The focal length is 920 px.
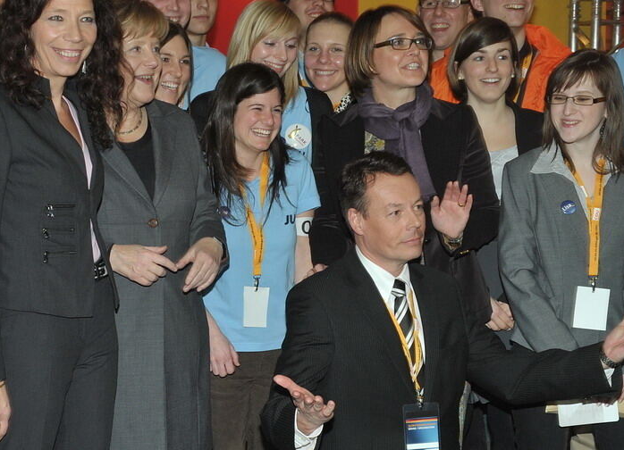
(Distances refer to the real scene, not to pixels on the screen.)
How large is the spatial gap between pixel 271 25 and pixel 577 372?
6.99ft

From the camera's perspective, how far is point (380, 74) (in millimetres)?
3806

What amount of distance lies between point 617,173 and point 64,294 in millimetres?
2074

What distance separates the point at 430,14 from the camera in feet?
17.5

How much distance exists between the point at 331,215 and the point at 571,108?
39.7 inches

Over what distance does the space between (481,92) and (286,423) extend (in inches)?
74.5

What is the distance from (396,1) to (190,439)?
5694 millimetres

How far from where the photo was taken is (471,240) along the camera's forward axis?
11.7 ft

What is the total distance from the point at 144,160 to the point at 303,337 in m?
0.88

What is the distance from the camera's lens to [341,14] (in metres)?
4.60

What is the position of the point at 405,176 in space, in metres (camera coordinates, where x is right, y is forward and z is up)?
(0.30, 2.96, 0.16)

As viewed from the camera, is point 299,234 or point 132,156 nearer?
point 132,156

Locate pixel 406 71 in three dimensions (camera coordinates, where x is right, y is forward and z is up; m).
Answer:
(0.38, 3.74, 0.62)

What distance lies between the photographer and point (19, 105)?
2.53 metres

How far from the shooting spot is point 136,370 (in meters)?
3.02

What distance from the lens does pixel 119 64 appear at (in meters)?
3.09

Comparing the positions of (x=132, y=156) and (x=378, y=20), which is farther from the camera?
(x=378, y=20)

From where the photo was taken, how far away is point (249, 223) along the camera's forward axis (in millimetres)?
3535

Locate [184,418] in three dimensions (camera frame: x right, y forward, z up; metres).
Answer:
(-0.43, 3.10, -0.66)

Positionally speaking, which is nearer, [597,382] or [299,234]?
[597,382]

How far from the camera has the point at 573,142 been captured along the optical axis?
3498 mm
